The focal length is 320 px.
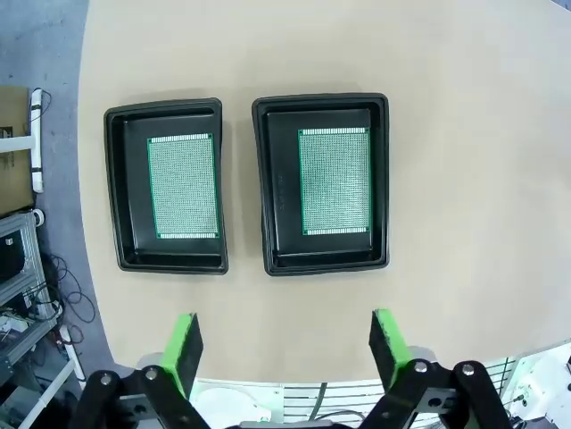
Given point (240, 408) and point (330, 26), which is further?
point (240, 408)

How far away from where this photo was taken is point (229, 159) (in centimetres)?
35.1

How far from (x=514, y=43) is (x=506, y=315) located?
40.2 cm

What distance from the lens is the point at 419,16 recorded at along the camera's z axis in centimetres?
30.9

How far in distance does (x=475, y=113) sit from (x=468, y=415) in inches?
14.55

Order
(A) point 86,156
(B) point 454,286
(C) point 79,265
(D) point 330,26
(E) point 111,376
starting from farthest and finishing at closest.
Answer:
(C) point 79,265
(B) point 454,286
(A) point 86,156
(D) point 330,26
(E) point 111,376

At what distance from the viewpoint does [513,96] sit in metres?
0.329

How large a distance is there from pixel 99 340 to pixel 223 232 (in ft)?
5.283

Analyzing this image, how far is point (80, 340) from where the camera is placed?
57.77 inches

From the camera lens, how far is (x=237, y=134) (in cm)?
34.5

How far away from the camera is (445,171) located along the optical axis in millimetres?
354

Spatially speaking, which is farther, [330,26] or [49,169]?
[49,169]

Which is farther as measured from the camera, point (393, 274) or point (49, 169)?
point (49, 169)

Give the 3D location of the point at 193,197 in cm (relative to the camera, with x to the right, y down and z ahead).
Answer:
(-10.7, -2.3, 35.7)

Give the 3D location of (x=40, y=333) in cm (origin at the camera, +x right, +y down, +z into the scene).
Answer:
(-121.7, 57.0, 118.2)

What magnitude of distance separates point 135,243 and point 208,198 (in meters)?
0.114

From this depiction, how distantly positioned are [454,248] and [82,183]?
1.603 feet

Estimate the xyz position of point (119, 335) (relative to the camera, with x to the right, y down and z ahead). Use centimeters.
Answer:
(-24.8, 17.4, 41.0)

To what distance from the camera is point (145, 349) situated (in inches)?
16.33

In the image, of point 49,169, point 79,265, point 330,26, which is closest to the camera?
point 330,26

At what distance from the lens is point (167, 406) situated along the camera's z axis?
0.266ft

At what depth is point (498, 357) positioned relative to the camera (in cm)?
42.7

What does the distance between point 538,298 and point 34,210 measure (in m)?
1.842
